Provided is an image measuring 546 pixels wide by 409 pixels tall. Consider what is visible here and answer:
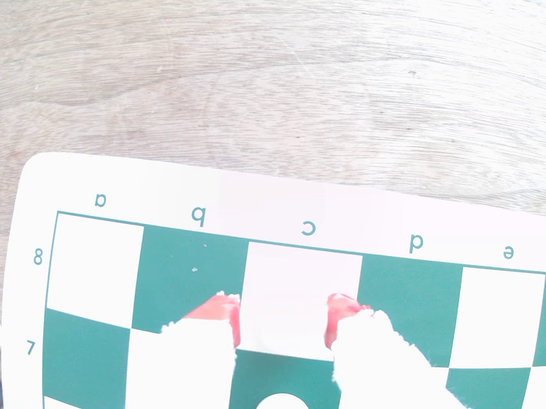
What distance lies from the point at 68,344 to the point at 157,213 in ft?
0.203

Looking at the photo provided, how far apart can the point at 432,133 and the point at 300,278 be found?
0.071 metres

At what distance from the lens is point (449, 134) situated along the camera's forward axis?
161mm

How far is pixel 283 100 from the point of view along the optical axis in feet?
0.542

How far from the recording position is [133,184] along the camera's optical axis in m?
0.161

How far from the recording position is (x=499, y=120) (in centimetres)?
16.1

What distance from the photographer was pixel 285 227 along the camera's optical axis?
0.157 metres

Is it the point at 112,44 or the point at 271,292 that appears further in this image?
the point at 112,44

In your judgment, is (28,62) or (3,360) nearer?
(3,360)

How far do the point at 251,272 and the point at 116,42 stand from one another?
108 mm

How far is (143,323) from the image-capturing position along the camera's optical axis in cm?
15.3

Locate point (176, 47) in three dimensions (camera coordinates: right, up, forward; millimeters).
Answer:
(-38, 62, 171)

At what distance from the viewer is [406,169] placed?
0.522 ft

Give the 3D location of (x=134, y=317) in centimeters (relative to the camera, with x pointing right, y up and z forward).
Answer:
(-4.8, -3.9, 15.3)

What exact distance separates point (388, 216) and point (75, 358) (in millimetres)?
125

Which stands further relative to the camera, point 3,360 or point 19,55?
point 19,55

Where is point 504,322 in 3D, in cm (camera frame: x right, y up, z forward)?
(8.4, -4.3, 14.7)

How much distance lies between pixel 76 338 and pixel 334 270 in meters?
0.097

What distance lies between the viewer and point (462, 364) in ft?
0.477

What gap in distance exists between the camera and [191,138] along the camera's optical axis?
0.538ft

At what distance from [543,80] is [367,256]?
112 mm
